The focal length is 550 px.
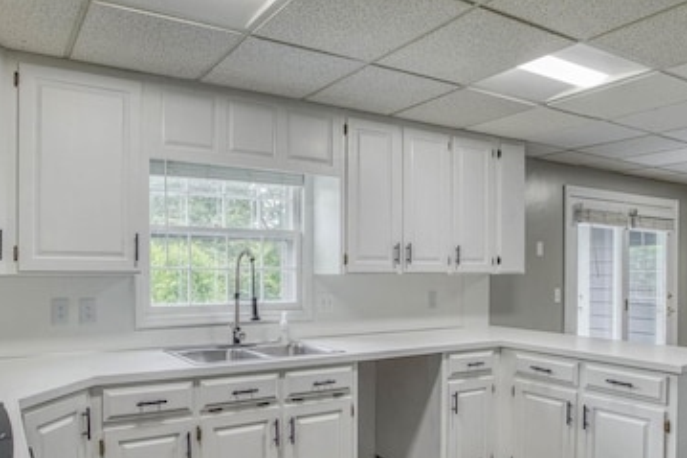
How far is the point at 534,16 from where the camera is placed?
2.32m

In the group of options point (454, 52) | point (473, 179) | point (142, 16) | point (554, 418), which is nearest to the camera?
point (142, 16)

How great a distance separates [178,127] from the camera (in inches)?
107

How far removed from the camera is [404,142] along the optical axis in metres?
3.61

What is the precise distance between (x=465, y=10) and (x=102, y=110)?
1.63 m

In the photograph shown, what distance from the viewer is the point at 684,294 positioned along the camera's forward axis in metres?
6.41

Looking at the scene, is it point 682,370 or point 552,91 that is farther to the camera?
point 552,91

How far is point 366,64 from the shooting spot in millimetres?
2718

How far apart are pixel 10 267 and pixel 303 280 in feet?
5.53

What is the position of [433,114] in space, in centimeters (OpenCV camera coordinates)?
(53, -69, 355)

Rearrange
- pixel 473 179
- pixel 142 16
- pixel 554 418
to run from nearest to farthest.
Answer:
pixel 142 16 → pixel 554 418 → pixel 473 179

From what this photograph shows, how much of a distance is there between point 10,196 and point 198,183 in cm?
104

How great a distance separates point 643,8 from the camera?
7.53 feet

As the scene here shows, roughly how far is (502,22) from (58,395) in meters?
2.24

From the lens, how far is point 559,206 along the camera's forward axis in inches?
203

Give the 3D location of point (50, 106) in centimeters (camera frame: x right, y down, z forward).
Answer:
(-132, -55, 236)

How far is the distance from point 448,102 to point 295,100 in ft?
2.92

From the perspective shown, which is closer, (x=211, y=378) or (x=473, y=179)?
(x=211, y=378)

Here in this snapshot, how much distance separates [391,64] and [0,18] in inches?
66.6

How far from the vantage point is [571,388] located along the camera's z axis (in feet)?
10.4

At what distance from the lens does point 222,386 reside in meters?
2.36

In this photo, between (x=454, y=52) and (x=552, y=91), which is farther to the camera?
(x=552, y=91)

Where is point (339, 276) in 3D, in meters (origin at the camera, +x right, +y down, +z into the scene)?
(-0.04, 0.32, 3.55)
